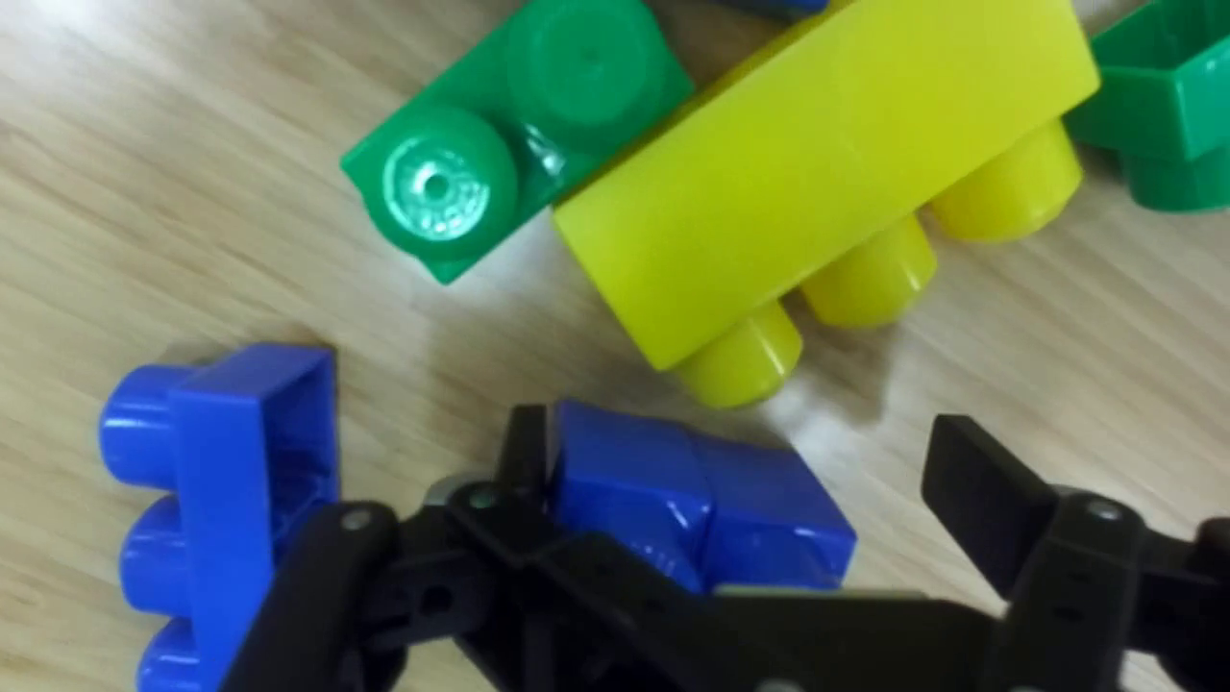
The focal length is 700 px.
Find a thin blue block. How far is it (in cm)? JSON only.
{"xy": [227, 509], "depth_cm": 14.0}
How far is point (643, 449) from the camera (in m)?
0.16
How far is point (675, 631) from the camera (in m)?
0.08
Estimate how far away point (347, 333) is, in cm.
16.3
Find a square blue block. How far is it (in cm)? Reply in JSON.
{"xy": [698, 494], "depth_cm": 14.3}
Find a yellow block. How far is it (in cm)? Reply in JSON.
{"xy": [817, 182], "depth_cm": 12.9}
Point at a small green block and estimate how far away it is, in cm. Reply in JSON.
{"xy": [519, 135], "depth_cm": 12.9}
